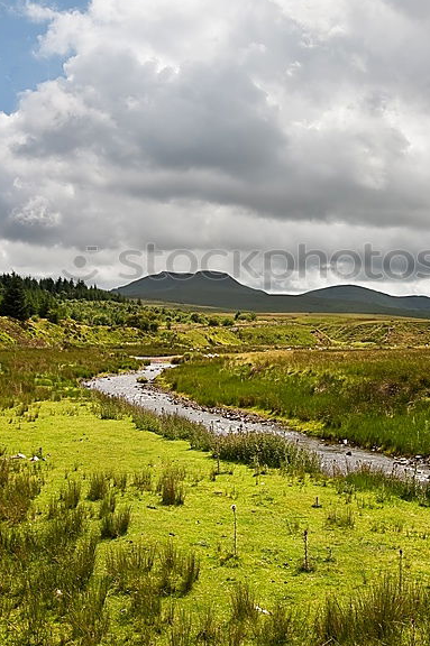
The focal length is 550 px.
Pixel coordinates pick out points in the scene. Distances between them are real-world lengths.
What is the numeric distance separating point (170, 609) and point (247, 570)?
184 cm

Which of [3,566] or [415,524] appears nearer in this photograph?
[3,566]

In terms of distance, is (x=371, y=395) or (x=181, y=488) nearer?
(x=181, y=488)

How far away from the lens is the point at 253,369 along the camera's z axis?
38.8 m

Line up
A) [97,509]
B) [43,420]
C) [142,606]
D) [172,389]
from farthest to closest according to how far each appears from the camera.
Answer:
[172,389] → [43,420] → [97,509] → [142,606]

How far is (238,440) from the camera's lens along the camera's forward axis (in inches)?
750

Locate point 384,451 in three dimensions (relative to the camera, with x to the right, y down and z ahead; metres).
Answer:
(6.68, 5.03, 21.62)

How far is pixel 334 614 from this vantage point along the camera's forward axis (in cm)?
708

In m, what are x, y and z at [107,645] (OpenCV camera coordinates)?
(-1.22, 3.71, 6.85)

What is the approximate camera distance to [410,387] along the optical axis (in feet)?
84.9

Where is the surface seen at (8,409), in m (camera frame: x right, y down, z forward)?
(-8.86, 3.72, 24.88)

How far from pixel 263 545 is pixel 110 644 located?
3746mm

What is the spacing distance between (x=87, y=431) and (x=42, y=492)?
25.7 feet

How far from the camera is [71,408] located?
25.4m

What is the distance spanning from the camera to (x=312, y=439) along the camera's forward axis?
24.1 m

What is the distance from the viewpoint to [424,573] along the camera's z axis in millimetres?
8879

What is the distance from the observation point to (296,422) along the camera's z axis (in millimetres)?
27009

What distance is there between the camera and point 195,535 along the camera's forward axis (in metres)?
10.3

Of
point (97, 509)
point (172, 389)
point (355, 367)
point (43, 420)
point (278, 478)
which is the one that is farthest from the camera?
point (172, 389)

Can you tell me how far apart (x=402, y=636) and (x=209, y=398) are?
91.0 ft

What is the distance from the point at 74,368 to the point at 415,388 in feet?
105

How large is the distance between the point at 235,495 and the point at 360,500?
3009 mm
